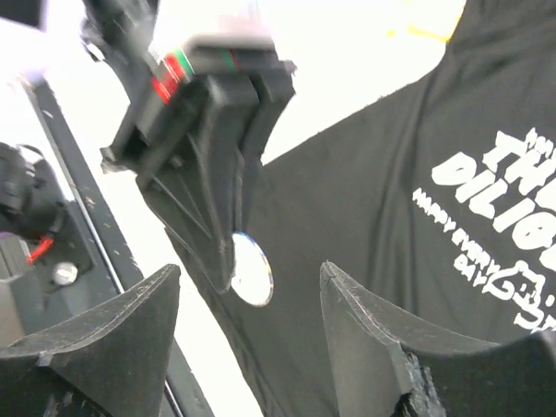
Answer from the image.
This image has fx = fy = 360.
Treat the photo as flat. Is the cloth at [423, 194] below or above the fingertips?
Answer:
Above.
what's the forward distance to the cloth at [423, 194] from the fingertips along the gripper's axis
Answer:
8.5 in.
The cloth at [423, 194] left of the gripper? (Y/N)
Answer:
N.
